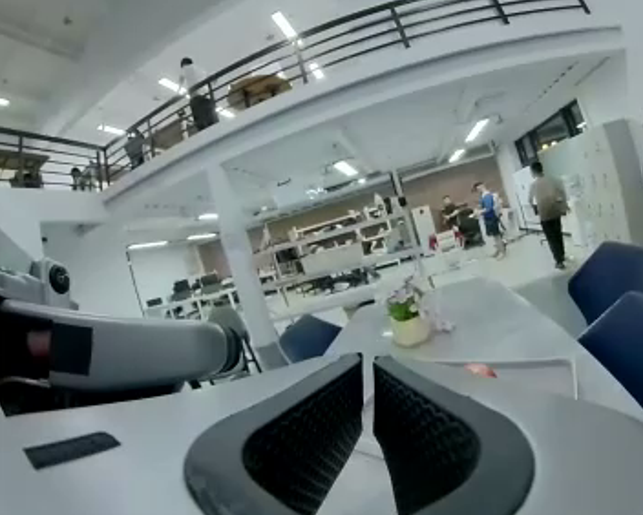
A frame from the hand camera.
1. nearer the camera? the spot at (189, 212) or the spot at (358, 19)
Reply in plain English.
Between the spot at (189, 212) and the spot at (358, 19), the one that comes first in depth is the spot at (358, 19).
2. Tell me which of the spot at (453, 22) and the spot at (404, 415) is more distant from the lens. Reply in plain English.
For the spot at (453, 22) versus the spot at (404, 415), the deeper object is the spot at (453, 22).
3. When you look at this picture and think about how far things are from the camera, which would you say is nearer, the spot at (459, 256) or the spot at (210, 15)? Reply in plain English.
Checking the spot at (459, 256) against the spot at (210, 15), the one with less depth is the spot at (210, 15).
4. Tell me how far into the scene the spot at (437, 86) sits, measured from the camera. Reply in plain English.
The camera sees the spot at (437, 86) at a depth of 241 centimeters.
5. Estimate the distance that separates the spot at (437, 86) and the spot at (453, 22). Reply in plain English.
The spot at (437, 86) and the spot at (453, 22) are 96 centimeters apart.
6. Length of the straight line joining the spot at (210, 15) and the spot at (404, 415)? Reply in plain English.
distance from the spot at (210, 15) to the spot at (404, 415) is roughly 495 centimeters
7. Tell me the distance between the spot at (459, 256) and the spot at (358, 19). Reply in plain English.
The Euclidean distance from the spot at (459, 256) to the spot at (358, 19) measures 430 centimeters.
